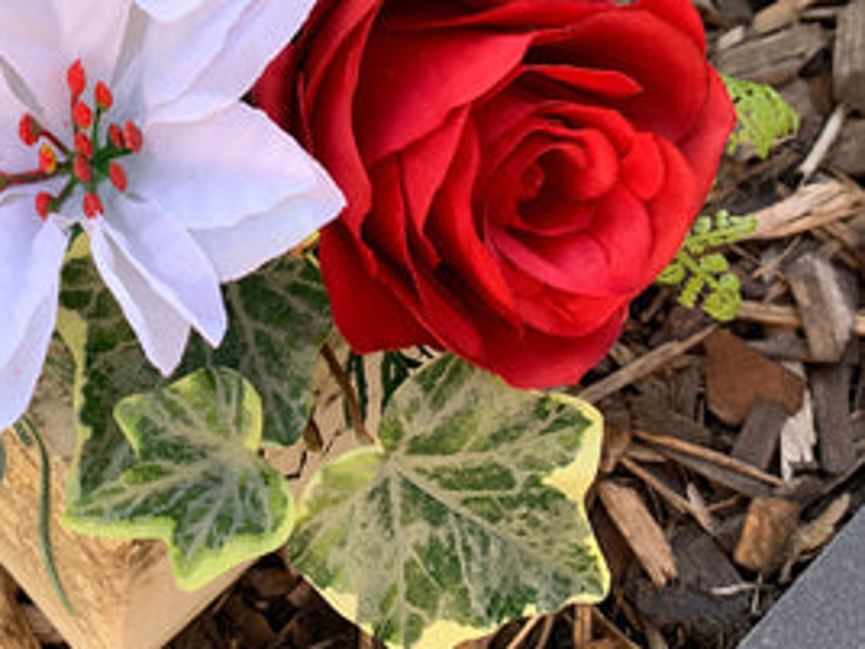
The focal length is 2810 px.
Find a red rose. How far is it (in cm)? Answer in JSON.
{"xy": [498, 153], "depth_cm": 57.7}
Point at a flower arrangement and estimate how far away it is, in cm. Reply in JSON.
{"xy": [140, 17], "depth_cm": 61.4}
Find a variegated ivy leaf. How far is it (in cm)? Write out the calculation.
Position in the image: (456, 511)
Edge pixels: (321, 592), (601, 427)
Size in pixels = sqrt((601 - 321)^2 + (592 - 427)^2) = 325 px
Physical size: about 7.4 cm
Depth = focal length * physical size / size in pixels = 2810 * 7.4 / 325 = 64.0 cm
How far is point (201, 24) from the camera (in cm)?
59.0
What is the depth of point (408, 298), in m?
0.588
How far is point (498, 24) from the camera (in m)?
0.585
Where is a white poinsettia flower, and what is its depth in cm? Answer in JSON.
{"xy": [53, 153], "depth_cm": 60.8}
